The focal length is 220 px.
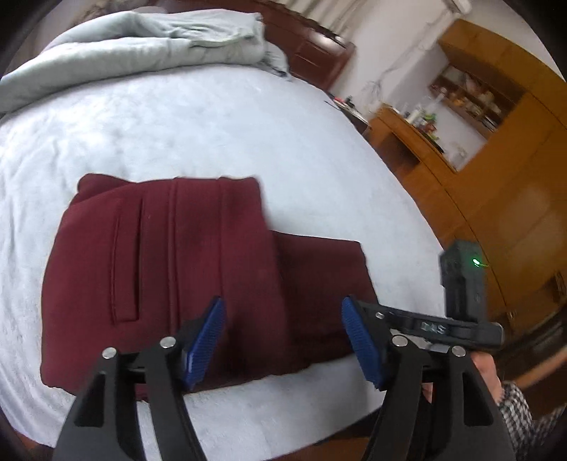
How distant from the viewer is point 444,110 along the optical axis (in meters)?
1.639

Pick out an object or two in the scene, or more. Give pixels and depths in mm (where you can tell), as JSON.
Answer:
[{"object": "wooden cabinet", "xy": [496, 149]}, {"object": "grey-green duvet", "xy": [141, 38]}, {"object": "wide bed", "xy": [212, 117], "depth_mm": 468}, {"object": "dark red pants", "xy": [170, 269], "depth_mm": 166}]

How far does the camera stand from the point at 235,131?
475 millimetres

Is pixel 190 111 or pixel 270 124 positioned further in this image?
pixel 270 124

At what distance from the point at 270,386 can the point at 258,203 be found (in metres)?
0.191

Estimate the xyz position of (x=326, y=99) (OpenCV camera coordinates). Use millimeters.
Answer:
(316, -1020, 1323)

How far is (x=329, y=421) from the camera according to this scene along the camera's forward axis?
186mm

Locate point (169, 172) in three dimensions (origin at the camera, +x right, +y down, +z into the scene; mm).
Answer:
(-175, -104, 290)

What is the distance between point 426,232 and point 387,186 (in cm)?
22.7

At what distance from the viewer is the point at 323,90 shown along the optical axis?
1.514 m

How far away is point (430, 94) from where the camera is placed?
1699mm

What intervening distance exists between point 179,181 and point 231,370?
0.185 meters

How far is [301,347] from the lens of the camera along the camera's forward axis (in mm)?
213

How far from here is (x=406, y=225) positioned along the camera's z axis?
1.953ft

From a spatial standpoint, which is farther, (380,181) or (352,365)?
(380,181)

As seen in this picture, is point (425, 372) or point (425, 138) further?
point (425, 138)

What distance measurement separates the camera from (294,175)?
1.495 feet

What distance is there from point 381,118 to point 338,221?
2.149m
